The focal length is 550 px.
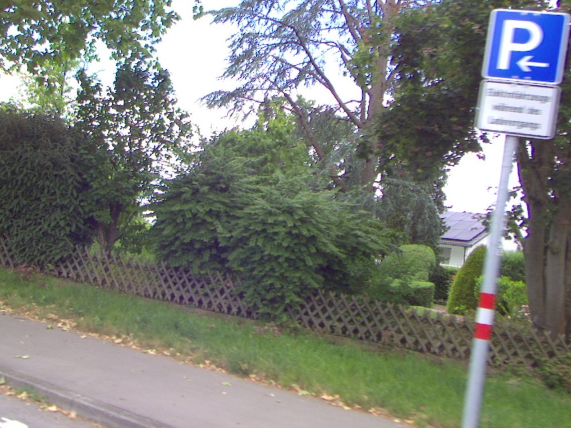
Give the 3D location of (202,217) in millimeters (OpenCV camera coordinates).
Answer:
(-1543, 63, 10098)

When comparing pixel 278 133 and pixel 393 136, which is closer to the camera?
pixel 393 136

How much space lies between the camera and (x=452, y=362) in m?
9.60

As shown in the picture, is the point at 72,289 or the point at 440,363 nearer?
the point at 72,289

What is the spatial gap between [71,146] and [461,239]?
3274cm

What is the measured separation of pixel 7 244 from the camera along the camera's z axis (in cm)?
1089

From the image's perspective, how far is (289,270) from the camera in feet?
32.5

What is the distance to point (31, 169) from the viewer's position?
10477mm

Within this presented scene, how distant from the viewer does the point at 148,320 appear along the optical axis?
7345mm

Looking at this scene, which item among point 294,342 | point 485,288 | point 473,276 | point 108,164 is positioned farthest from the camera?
point 473,276

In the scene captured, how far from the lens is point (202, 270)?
410 inches

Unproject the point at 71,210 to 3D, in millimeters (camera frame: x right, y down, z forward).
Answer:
(-4346, -76, 10732)

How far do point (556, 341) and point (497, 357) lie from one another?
113 centimetres

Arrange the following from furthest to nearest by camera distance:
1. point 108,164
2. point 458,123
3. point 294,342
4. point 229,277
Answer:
point 108,164 → point 229,277 → point 458,123 → point 294,342

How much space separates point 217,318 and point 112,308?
249 centimetres

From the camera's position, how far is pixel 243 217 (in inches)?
410

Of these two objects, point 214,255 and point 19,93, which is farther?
point 19,93

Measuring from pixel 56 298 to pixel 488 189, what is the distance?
31.4 feet

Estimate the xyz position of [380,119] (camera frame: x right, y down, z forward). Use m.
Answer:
(1.41, -1.39, 8.86)

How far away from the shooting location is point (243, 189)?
11147 millimetres

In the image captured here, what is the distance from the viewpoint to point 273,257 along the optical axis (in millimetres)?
9846

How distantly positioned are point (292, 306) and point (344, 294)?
1015 millimetres

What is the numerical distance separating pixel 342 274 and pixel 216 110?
310 inches
